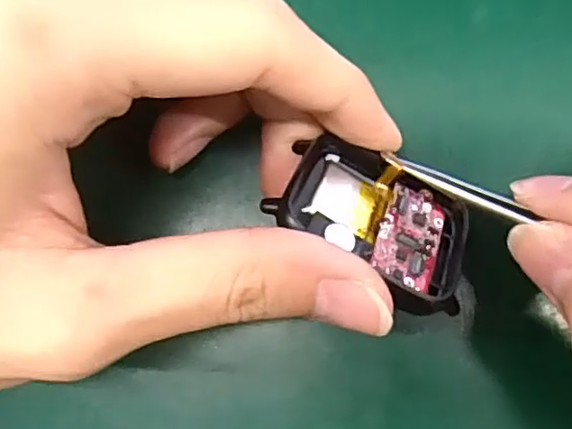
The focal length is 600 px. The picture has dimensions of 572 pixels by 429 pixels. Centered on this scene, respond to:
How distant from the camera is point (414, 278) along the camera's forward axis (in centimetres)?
13.6

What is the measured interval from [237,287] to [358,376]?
0.055m

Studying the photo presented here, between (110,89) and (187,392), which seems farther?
(187,392)

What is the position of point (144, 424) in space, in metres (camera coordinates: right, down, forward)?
(-0.037, 0.055, 0.158)

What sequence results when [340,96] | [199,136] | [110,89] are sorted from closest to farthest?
[110,89] → [340,96] → [199,136]

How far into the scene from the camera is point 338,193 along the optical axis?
5.70 inches

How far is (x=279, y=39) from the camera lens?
11.8 centimetres

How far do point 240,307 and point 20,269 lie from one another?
4.3cm

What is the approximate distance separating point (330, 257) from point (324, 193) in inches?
1.06

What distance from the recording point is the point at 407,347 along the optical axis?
0.519 ft

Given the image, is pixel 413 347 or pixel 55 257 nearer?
pixel 55 257

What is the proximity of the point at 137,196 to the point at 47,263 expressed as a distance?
0.061 meters

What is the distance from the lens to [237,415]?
0.155 m

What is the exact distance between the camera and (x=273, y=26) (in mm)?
117

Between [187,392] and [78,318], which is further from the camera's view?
[187,392]

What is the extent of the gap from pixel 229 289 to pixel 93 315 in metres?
0.026

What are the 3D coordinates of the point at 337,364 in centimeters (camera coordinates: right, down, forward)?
(1.3, 3.9, 15.8)

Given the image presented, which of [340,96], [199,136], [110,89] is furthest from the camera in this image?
[199,136]

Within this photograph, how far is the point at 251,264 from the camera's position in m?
0.119

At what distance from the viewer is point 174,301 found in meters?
0.118

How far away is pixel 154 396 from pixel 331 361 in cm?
4.7

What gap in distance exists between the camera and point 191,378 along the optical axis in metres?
0.156

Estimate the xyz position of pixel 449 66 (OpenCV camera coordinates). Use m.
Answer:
(0.044, -0.040, 0.165)
